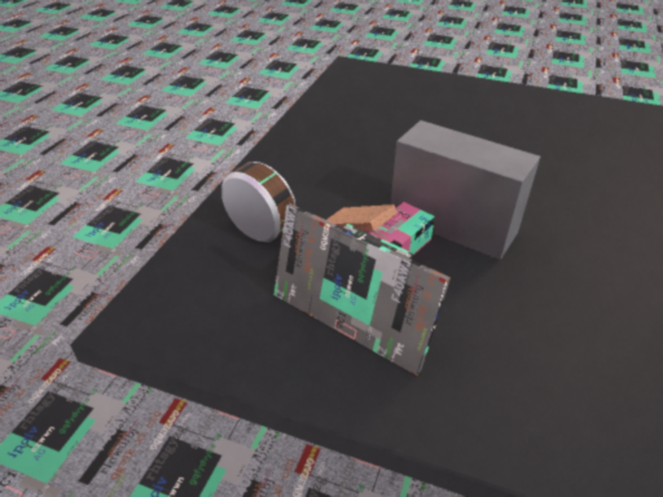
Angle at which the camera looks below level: 41°
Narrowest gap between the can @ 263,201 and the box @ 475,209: 115 millimetres
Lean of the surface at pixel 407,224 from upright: 90°
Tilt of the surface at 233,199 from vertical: 0°
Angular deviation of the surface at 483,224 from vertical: 0°
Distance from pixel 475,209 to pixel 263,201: 223 millimetres
